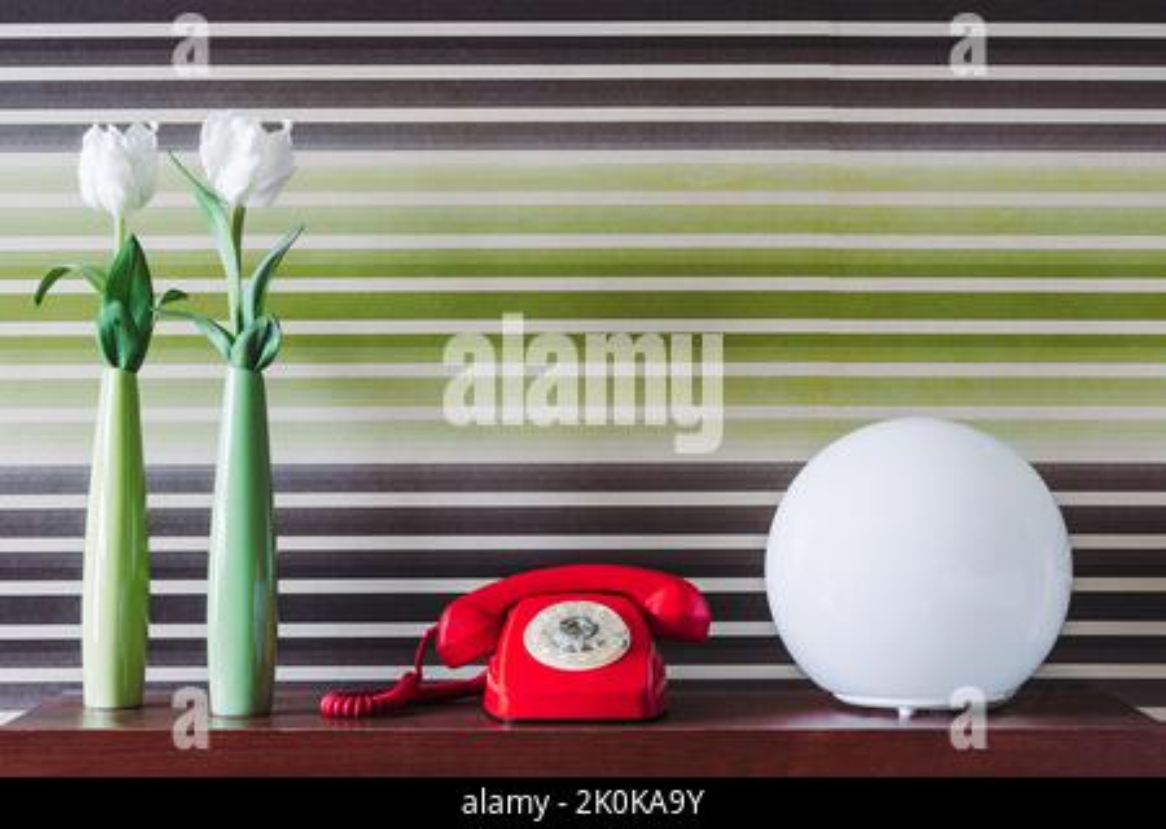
Distance of the white tulip flower at x=117, y=167 from the lens?
That's 2.04 m.
Distance of the tall green vase at x=242, y=555 from the lens?
That's 1.98 m.
Distance of the lamp base from the lens?
That's 1.91 m.
Distance of the green leaf at x=216, y=229 from the lens?
That's 2.06 m.
Distance of the red rotary telephone from the lens?
That's 1.96 m.
Distance of the white globe lamp from the lens?
That's 1.88 m.
Which is closest to the camera between the point at x=1037, y=309 and the point at x=993, y=524?
Looks like the point at x=993, y=524.
The point at x=1006, y=208 — depth?
Somewhere near 2.20 m.
